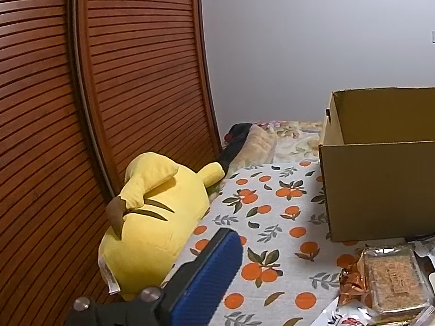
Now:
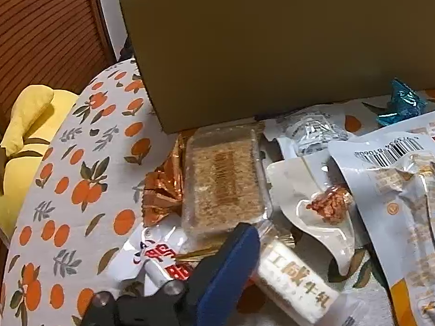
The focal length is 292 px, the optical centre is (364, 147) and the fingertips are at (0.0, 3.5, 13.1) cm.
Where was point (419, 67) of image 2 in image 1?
out of view
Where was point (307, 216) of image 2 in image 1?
out of view
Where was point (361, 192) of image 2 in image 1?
out of view
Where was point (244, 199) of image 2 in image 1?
[412, 293]
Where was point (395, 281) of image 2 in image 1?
out of view
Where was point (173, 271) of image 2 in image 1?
out of view
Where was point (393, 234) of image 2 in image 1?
out of view
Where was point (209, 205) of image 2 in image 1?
[389, 296]
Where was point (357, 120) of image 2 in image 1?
out of view
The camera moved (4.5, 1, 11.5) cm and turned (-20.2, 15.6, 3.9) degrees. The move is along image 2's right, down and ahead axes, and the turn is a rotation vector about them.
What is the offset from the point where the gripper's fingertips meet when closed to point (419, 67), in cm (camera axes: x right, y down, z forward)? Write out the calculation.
In image 1: out of view, so can't triangulate
Estimated depth ≈ 25.0 cm
Right of the camera ≈ 4.8 cm
Down from the camera ≈ -7.1 cm
Offset = (right, down, depth) - fingertips = (4.8, -7.1, 25.0) - (0.0, 3.5, 13.1) = (4.8, -10.6, 11.9) cm
Between the fingers? no
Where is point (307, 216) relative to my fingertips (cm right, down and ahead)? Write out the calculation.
In image 1: out of view, so can't triangulate
Estimated depth ≈ 14.6 cm
Right of the camera ≈ -3.0 cm
Down from the camera ≈ 3.6 cm
Offset = (right, down, depth) - fingertips = (-3.0, 3.6, 14.6) - (0.0, 3.5, 13.1) = (-3.0, 0.1, 1.5) cm
Between the fingers? no
